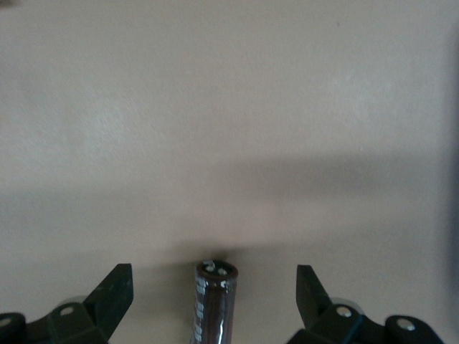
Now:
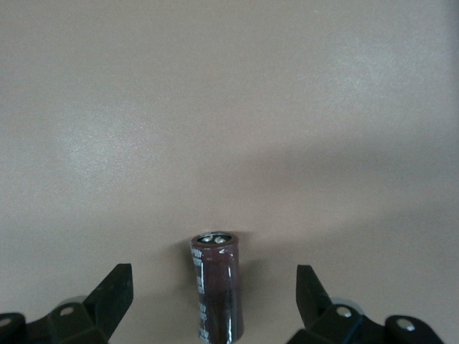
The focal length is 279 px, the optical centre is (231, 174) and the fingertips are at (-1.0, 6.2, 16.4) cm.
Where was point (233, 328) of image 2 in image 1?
[223, 342]
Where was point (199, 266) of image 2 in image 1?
[202, 293]
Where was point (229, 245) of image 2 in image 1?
[229, 278]
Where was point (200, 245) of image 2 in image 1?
[205, 275]
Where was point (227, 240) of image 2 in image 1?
[228, 273]
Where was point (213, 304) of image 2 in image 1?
[208, 328]
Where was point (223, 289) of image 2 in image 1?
[219, 316]
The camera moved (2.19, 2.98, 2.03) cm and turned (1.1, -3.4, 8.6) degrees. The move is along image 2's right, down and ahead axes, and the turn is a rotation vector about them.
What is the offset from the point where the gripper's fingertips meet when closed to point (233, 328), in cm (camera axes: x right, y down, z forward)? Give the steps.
Same point in image 1: (223, 342)
Lens distortion: small
Corrected for the turn = (223, 342) rotated by (-1.1, 3.4, -8.6) degrees = (265, 348)
Shift in x = 265 - 233 = 32 px
Pixels from centre = 265 - 231 = 34 px
Depth = (focal length * move right - pixels from centre * move ahead) / shift = (279 * 2.19 - 34 * 2.03) / 32 = (611.01 - 69.02) / 32 = 541.99 / 32 = 16.9 cm
Right of the camera = (x - centre x) * depth / focal length = (233 - 231) * 16.9 / 279 = 0.1 cm
Down from the camera = (y - centre y) * depth / focal length = (328 - 174) * 16.9 / 279 = 9.3 cm
Offset = (right, down, depth) - fingertips = (0.1, 9.3, 16.9) - (-1.0, 6.2, 16.4) = (1.1, 3.1, 0.5) cm
Between the fingers? no
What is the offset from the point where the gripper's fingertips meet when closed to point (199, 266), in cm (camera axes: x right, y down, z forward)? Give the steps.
Same point in image 1: (202, 293)
Lens distortion: small
Corrected for the turn = (202, 293) rotated by (-1.1, 3.4, -8.6) degrees = (237, 301)
Shift in x = 237 - 199 = 38 px
Pixels from centre = 237 - 231 = 6 px
Depth = (focal length * move right - pixels from centre * move ahead) / shift = (279 * 2.19 - 6 * 2.03) / 38 = (611.01 - 12.18) / 38 = 598.83 / 38 = 15.8 cm
Right of the camera = (x - centre x) * depth / focal length = (199 - 231) * 15.8 / 279 = -1.8 cm
Down from the camera = (y - centre y) * depth / focal length = (266 - 174) * 15.8 / 279 = 5.2 cm
Offset = (right, down, depth) - fingertips = (-1.8, 5.2, 15.8) - (-1.0, 6.2, 16.4) = (-0.8, -1.0, -0.6) cm
Between the fingers? maybe
